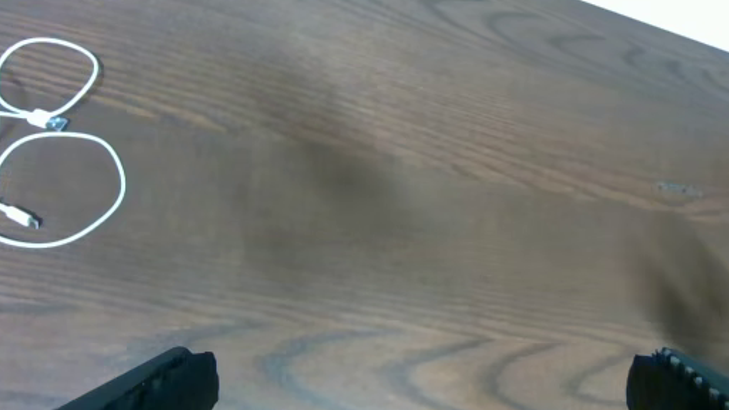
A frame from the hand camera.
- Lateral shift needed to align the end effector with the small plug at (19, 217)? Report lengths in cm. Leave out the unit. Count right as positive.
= -32.7
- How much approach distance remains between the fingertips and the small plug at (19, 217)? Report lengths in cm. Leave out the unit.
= 25.7
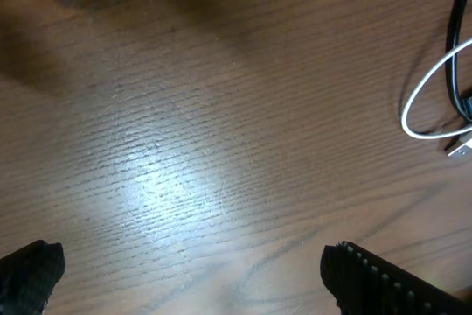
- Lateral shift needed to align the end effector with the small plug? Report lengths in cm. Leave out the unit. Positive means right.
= 20.3
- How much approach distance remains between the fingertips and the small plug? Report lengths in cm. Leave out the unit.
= 12.5
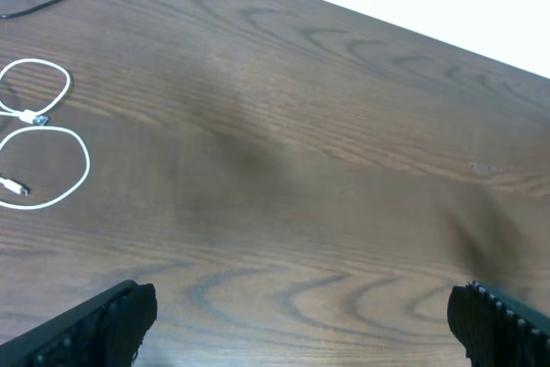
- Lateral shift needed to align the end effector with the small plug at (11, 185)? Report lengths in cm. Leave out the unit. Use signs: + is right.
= -32.9
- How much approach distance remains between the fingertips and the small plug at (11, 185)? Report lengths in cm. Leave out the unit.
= 25.7
